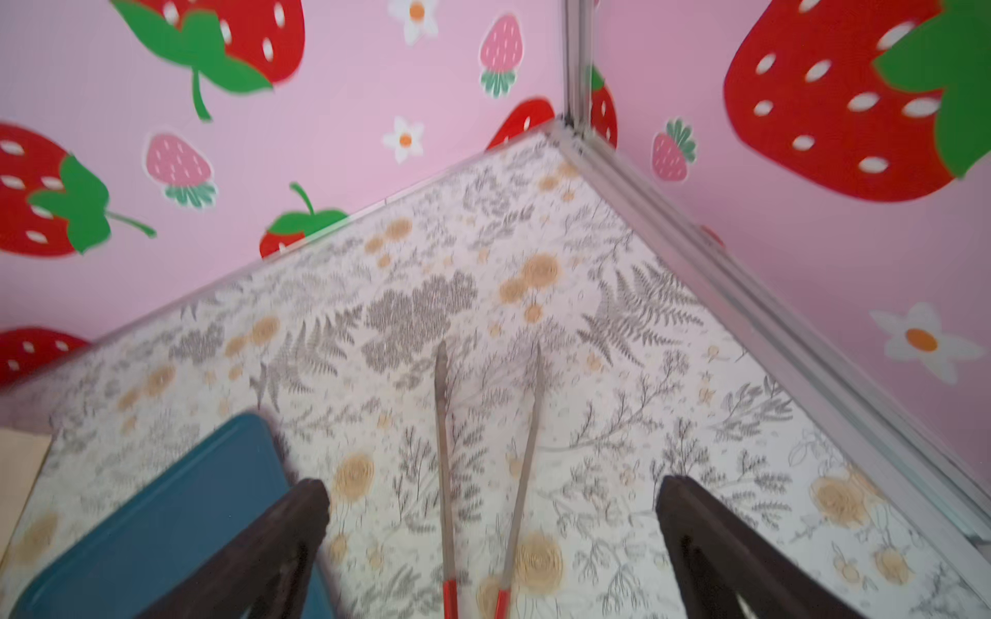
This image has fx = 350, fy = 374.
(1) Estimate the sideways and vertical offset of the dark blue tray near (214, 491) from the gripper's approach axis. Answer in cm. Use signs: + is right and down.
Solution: (-28.4, 23.0)
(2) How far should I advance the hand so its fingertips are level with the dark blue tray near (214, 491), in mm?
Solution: 175
